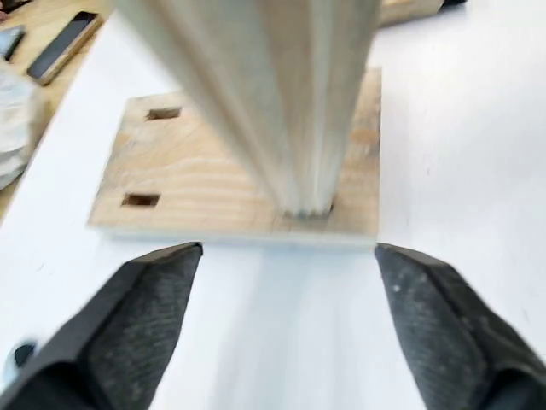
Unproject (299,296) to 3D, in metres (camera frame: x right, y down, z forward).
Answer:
(0.013, 0.048, 0.171)

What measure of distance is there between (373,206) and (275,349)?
0.356 feet

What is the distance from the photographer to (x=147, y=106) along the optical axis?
0.732 feet

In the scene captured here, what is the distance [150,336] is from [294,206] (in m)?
0.10

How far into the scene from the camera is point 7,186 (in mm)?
280

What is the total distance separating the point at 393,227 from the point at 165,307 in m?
0.14

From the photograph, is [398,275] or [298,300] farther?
[298,300]

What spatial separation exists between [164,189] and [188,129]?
52mm

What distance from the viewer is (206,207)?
0.18 meters

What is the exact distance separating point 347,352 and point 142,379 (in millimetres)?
126

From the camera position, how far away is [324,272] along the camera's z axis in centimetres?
17.2

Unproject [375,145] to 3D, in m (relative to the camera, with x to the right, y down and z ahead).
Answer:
(0.059, -0.049, 0.161)

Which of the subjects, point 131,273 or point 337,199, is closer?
point 131,273

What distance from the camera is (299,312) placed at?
0.17 meters

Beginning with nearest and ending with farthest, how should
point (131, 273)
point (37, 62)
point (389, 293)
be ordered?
point (131, 273)
point (389, 293)
point (37, 62)

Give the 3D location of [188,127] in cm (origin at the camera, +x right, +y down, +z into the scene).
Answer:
(-7.2, -7.6, 20.4)

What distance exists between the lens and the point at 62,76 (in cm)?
32.6

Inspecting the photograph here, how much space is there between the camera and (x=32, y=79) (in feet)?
1.11

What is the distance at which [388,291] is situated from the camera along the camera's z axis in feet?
0.29

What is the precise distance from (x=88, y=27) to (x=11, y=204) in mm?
262

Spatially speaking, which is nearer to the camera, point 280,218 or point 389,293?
point 389,293

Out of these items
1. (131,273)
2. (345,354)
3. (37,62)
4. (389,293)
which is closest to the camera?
(131,273)

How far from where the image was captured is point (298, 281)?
0.572 feet
